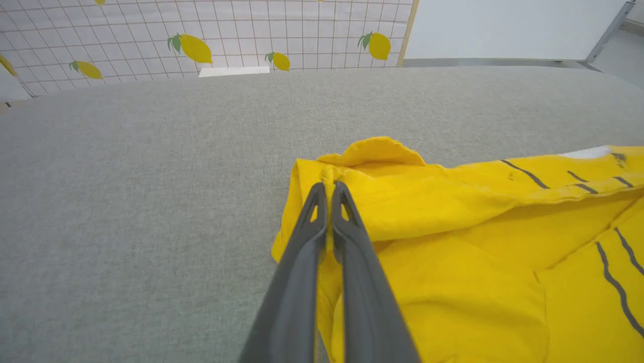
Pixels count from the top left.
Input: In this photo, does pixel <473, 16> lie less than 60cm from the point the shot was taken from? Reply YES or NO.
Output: NO
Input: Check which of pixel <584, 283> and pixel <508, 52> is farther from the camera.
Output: Pixel <508, 52> is further away.
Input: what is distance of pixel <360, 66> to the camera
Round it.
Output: Depth: 87cm.
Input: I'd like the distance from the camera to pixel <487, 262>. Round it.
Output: Roughly 16cm from the viewpoint.
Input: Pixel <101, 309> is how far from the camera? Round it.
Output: It's 14cm away.
